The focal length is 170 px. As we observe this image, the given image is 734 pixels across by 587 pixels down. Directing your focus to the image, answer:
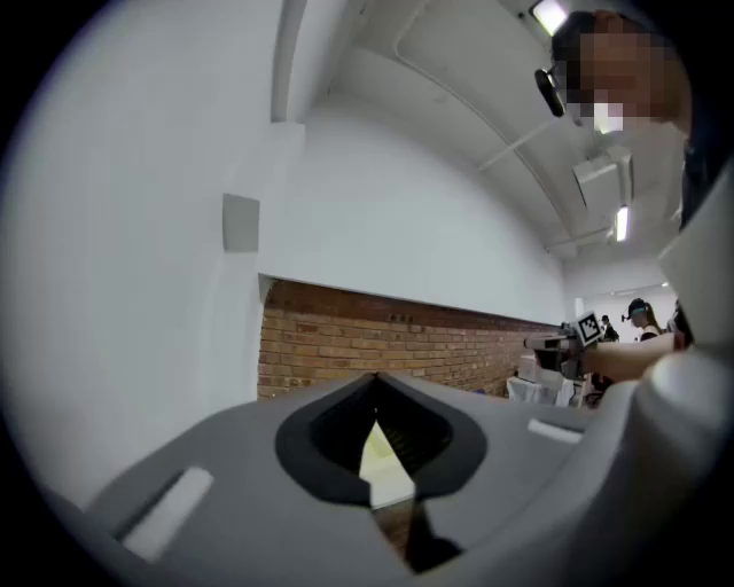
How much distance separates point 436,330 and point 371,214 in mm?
884

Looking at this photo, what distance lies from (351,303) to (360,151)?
96.1 centimetres

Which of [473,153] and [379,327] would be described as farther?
[473,153]

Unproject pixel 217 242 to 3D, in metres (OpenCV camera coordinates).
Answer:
(-0.558, -0.183, 0.502)

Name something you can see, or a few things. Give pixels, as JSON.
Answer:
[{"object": "yellow case", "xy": [384, 461]}]

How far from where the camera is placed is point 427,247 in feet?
3.350

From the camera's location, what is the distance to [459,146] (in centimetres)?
133.5

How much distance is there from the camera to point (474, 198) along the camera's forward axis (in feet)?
4.377

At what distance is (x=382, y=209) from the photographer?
928mm

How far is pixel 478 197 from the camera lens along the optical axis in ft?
4.501

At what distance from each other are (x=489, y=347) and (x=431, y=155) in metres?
1.806

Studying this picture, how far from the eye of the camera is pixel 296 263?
726 mm

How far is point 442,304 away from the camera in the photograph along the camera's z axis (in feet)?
3.346

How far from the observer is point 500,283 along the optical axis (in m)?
1.322

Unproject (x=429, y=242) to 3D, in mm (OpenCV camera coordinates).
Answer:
(381, -314, 1034)

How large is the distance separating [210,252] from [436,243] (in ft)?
3.817

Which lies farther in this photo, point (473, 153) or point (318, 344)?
point (473, 153)

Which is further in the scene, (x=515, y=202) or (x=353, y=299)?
(x=515, y=202)
